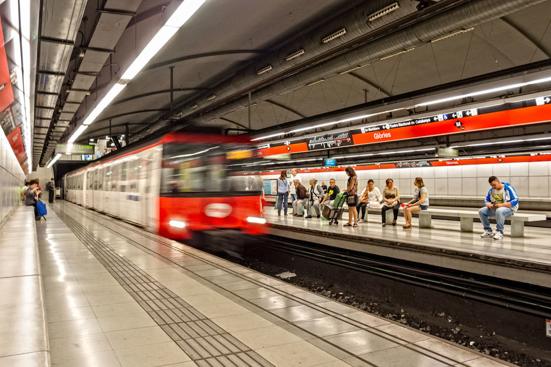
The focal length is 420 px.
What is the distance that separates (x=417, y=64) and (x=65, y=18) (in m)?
12.1

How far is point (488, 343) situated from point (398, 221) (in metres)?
8.43

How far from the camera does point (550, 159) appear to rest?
1942 centimetres

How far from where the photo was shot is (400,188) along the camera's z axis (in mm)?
27078

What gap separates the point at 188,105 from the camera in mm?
18703

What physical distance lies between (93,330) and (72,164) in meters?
49.2

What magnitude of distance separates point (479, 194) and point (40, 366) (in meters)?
23.7

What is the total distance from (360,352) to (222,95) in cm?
1273

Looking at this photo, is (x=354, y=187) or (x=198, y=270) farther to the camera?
(x=354, y=187)

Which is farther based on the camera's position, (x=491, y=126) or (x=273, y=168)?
(x=273, y=168)

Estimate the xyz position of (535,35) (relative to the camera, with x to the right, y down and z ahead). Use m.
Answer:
(7.44, -4.25, 12.03)

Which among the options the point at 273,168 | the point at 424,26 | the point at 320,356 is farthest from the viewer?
the point at 273,168

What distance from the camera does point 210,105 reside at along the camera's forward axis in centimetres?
1669

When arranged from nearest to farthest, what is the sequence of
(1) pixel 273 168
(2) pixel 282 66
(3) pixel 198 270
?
(3) pixel 198 270, (2) pixel 282 66, (1) pixel 273 168

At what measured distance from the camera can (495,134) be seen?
20.5m

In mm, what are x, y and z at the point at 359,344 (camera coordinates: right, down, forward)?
(735, 1413, 3693)

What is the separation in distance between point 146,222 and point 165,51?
17.8ft

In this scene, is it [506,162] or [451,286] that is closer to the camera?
[451,286]

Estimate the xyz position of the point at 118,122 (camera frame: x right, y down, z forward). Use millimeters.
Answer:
(-9467, -3702, 25375)

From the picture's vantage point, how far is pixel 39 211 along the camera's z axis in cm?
1494

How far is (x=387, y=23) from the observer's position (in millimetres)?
7844

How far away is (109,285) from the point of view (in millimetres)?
5691

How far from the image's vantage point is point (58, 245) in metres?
9.14
